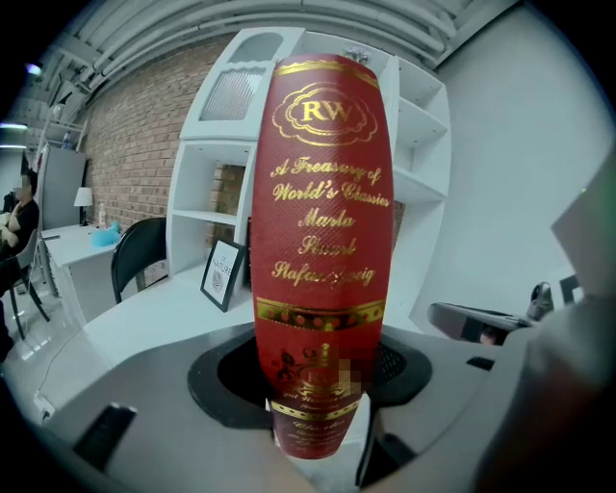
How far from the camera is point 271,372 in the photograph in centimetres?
6.5

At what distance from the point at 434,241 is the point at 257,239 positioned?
67.0 cm

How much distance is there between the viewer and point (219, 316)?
36.0cm

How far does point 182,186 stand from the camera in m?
0.409

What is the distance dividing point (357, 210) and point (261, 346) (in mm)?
80

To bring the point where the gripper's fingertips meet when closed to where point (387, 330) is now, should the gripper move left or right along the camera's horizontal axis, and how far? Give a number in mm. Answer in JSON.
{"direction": "right", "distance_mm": 41}

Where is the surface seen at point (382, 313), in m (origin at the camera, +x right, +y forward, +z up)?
(0.038, 0.066, -0.034)

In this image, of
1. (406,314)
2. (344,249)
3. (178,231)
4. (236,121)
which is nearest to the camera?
(344,249)

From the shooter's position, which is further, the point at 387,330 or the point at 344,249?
the point at 387,330

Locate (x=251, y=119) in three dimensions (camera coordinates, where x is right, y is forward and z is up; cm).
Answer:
(-17.4, 34.1, 39.0)

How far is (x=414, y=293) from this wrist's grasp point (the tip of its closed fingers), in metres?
0.626

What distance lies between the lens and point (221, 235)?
728 millimetres

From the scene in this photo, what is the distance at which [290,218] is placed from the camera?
5.6 centimetres

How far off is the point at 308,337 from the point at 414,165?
0.906 metres

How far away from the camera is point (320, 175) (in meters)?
0.052

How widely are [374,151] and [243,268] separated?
542 mm

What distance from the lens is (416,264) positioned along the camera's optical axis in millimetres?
556

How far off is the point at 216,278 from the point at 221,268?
4.4 cm

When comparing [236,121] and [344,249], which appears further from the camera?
[236,121]

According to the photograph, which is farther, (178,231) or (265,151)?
(178,231)

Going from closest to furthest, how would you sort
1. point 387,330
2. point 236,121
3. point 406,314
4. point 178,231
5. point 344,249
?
point 344,249, point 387,330, point 236,121, point 178,231, point 406,314

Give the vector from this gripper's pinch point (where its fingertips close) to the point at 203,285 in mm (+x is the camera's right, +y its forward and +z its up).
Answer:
(-373, 323, -78)

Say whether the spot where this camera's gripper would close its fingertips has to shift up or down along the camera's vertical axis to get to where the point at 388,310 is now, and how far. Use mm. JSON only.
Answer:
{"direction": "down", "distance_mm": 220}

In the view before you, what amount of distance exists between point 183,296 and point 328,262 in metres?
0.550

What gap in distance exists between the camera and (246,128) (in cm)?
34.6

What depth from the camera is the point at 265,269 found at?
0.202ft

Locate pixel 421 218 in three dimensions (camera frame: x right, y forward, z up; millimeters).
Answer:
(517, 568, 137)
